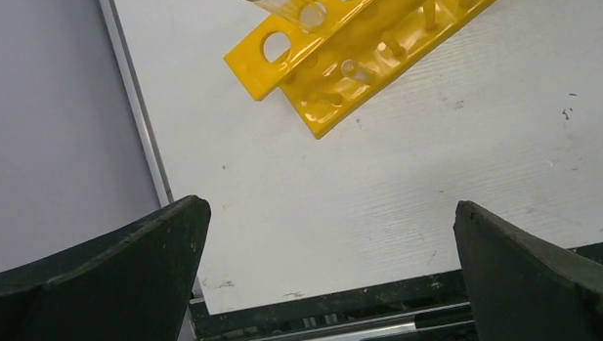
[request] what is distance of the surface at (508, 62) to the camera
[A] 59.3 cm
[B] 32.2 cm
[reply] B
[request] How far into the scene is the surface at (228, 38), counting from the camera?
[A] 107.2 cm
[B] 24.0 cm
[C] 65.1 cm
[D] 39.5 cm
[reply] D
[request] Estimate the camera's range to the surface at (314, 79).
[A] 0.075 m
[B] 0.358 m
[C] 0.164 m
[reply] B
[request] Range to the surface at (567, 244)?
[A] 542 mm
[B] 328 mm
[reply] B
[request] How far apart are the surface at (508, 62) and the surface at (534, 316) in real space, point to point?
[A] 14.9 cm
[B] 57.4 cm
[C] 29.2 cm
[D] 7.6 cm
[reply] C
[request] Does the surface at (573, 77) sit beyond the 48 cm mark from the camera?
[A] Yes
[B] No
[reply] B
